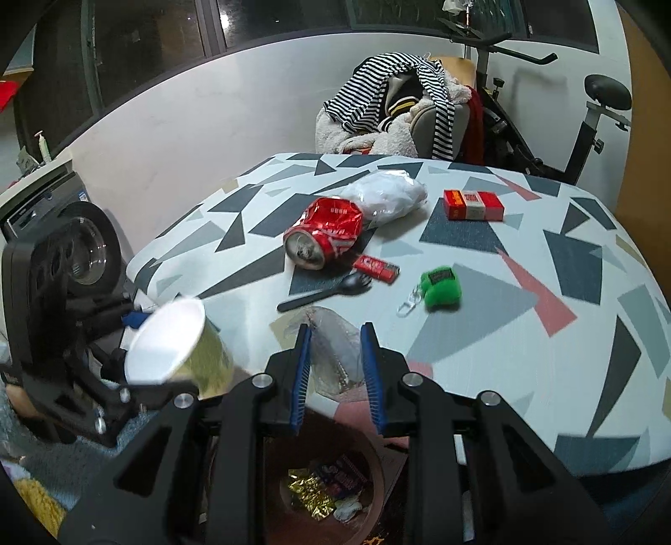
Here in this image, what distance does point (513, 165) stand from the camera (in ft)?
2.786

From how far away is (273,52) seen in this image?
83.1 centimetres

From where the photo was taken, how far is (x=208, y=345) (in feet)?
0.494

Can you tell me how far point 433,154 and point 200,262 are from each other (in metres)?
0.712

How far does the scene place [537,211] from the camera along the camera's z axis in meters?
0.327

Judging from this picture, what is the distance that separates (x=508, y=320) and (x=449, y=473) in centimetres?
20.9

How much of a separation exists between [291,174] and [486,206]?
1.502 ft

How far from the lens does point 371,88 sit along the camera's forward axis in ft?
2.575

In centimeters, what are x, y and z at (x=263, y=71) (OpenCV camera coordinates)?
(-32.6, -88.9, 87.6)

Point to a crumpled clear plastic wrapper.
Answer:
(336, 352)

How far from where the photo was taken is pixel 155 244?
0.458 metres

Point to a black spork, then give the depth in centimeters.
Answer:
[323, 294], 27.1 centimeters

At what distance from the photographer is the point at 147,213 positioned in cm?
105.6

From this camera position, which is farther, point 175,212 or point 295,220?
point 175,212

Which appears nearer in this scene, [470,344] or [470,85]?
[470,344]

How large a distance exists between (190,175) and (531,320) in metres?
1.332

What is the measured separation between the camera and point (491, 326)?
200 mm

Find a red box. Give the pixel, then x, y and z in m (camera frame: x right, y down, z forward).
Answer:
[473,204], at (0.194, -0.091, 0.321)

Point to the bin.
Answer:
(331, 491)

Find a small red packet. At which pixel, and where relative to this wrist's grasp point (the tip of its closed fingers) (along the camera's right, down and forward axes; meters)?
(374, 268), offset (0.040, -0.036, 0.145)

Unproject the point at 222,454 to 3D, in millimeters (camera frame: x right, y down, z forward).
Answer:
(-28, 46, 47)

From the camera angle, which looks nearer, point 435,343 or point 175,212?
point 435,343

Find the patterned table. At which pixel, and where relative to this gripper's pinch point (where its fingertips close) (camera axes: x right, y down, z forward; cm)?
[524,356], offset (16.0, 3.9, 3.8)
